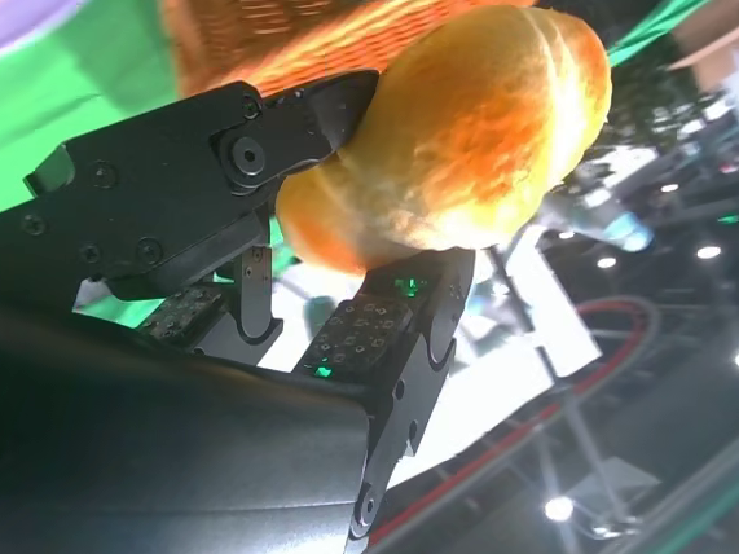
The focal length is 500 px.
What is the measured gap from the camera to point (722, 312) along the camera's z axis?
4.265 m

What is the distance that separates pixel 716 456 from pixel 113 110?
11.551ft

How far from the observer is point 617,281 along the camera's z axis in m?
5.077

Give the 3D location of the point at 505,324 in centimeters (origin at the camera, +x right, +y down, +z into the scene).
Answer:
(49.9, 17.3, 184.3)

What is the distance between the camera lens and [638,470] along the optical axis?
323.3cm

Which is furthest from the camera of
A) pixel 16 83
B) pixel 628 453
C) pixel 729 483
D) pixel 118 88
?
pixel 628 453

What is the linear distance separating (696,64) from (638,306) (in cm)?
354.3

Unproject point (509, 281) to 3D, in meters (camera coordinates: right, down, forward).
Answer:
(0.269, 0.009, 0.967)

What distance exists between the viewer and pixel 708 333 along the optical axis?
414.5 cm

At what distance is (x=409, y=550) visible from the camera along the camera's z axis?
3906 millimetres

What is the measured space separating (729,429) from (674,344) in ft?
4.498

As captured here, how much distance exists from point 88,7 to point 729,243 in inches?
228.00

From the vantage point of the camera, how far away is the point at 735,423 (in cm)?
307.8

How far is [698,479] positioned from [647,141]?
2.655 meters

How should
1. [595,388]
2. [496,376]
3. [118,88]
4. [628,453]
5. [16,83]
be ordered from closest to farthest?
1. [16,83]
2. [118,88]
3. [496,376]
4. [628,453]
5. [595,388]

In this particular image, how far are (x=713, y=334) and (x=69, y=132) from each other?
4863 millimetres

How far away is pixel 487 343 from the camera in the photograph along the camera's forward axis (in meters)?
1.841

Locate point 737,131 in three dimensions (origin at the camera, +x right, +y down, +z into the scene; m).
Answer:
(3.349, -1.328, 4.489)

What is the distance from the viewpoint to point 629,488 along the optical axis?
312.5 cm

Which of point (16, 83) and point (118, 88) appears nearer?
point (16, 83)

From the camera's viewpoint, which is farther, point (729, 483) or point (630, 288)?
point (630, 288)

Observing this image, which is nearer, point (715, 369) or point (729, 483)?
point (729, 483)

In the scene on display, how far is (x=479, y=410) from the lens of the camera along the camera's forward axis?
2.102 metres
